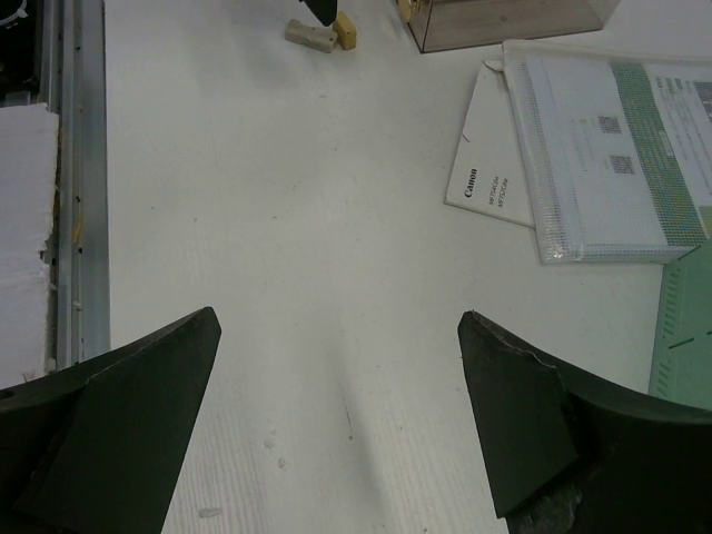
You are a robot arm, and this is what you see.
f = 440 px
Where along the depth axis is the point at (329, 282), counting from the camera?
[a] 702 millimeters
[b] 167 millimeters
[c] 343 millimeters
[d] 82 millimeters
c
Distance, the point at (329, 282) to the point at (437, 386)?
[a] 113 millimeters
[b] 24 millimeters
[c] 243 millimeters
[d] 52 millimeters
a
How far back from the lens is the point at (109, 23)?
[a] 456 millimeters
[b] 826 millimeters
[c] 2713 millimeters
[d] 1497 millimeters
a
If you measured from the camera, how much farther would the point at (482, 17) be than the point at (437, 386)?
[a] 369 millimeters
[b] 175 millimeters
b
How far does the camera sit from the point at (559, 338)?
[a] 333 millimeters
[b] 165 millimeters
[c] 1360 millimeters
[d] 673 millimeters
a
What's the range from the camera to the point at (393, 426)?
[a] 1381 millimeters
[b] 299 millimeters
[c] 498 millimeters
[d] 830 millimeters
b
